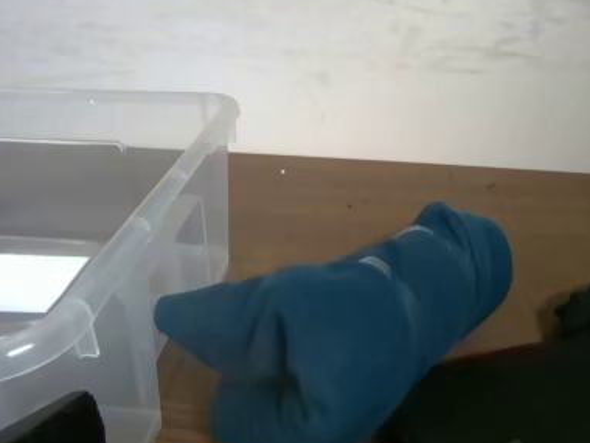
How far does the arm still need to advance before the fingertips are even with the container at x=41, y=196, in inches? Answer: The container at x=41, y=196 is 12.9 inches ahead.
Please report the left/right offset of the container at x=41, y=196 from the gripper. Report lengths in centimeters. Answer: 25.9 centimeters left, roughly.
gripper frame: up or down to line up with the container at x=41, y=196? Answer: Shift down.
